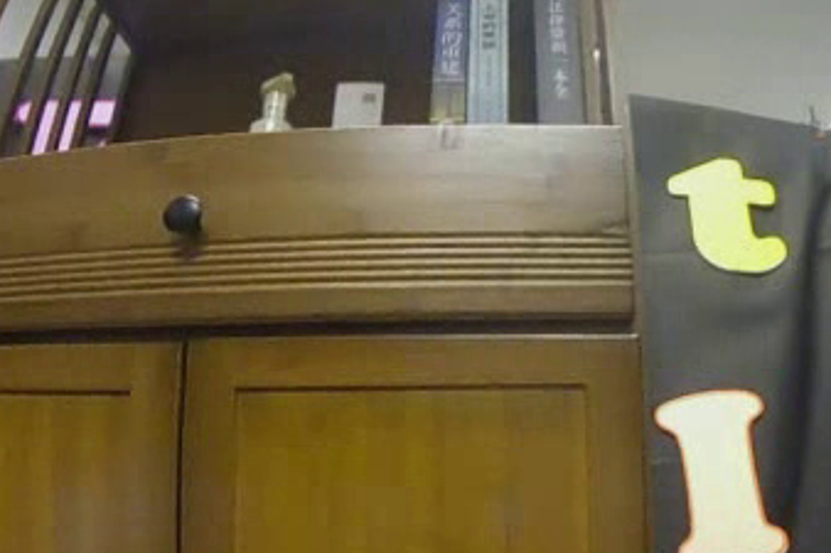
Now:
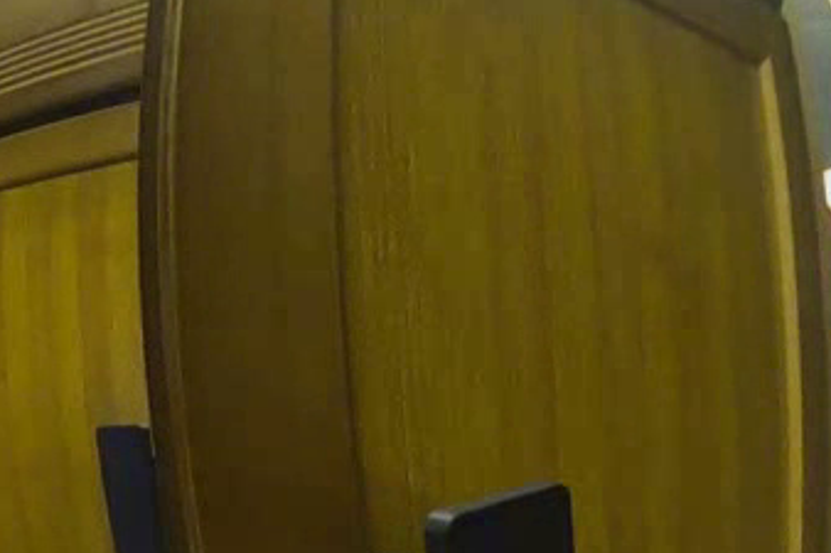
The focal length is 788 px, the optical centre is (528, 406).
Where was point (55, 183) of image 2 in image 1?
[36, 399]
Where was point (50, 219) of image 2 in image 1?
[28, 429]
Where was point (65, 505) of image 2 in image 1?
out of view
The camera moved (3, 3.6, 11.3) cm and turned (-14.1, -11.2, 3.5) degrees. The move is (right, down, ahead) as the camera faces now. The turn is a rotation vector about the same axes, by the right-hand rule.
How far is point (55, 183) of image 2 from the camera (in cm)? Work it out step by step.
Same point in image 1: (36, 399)
Lens distortion: too large to triangulate
Estimated depth ≈ 35.4 cm
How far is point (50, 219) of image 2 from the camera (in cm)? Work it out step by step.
Same point in image 1: (28, 429)
Lens distortion: too large to triangulate
Estimated depth ≈ 35.7 cm
